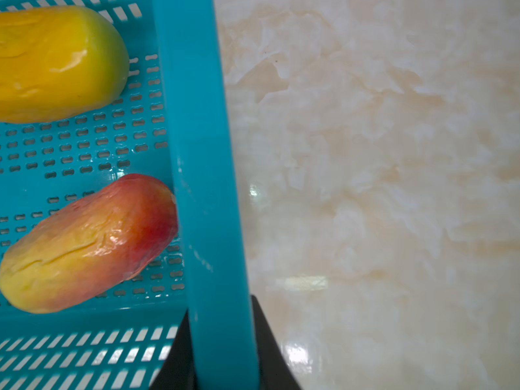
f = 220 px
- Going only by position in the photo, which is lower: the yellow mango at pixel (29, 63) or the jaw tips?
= the jaw tips
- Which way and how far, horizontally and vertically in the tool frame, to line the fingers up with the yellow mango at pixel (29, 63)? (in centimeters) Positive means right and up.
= -10.6, 9.0
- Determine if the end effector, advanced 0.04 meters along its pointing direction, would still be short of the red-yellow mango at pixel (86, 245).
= no
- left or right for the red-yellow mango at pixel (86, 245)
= left
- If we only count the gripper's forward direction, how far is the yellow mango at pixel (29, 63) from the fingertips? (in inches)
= 2.6
